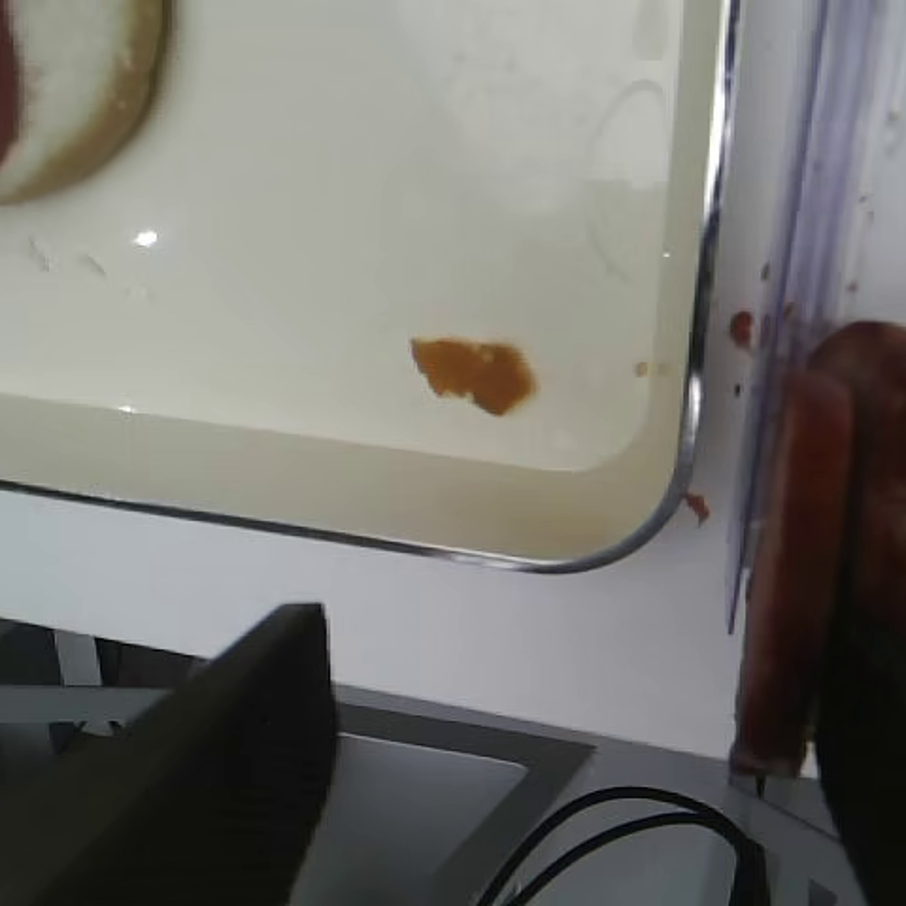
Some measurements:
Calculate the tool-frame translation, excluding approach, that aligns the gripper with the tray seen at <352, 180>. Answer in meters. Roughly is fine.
Move 0.04 m to the left and 0.05 m up.

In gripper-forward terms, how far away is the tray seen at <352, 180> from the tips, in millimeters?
86 mm more.

